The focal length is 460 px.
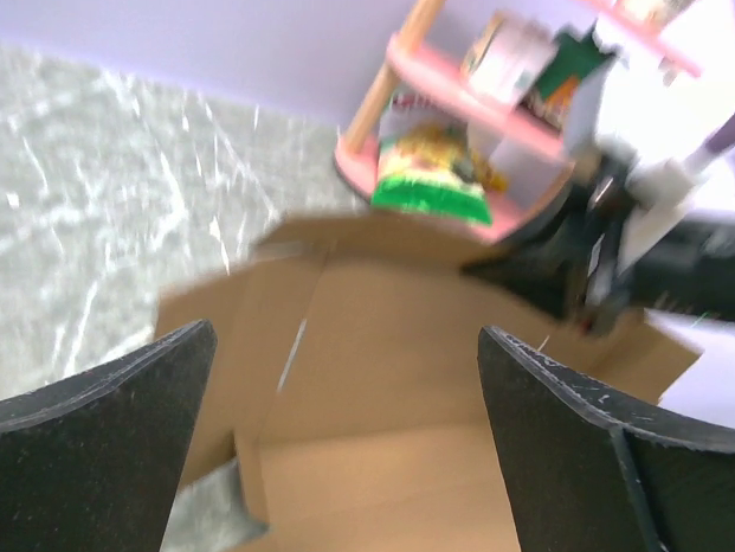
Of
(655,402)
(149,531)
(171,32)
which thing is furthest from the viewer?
(171,32)

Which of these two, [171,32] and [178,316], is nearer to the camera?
[178,316]

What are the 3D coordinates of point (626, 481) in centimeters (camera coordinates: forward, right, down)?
(6.5, 3.7, 2.9)

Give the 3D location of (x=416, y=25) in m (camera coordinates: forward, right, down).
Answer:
(0.578, 0.061, -0.313)

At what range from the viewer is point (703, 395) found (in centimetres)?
67.8

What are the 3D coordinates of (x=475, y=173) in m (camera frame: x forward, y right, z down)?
(0.675, 0.156, -0.149)

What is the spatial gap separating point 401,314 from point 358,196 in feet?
1.25

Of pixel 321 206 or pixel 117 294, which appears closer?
pixel 117 294

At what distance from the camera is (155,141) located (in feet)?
1.81

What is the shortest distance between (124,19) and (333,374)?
0.54 metres

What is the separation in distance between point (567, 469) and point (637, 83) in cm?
15.9

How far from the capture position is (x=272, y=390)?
0.33 metres

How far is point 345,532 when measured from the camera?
1.126ft

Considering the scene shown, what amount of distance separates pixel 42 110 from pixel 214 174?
188 millimetres

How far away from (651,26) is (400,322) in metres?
0.49

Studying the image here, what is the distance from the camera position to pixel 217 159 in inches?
23.03

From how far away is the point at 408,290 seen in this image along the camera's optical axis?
0.33 meters

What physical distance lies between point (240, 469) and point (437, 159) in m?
0.48

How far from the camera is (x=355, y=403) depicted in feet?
1.24

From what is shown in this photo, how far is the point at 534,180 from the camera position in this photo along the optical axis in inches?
33.65

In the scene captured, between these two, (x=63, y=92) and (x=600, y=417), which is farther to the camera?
(x=63, y=92)

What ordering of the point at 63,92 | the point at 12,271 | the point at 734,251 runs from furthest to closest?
1. the point at 63,92
2. the point at 12,271
3. the point at 734,251

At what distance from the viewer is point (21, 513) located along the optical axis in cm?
6.7
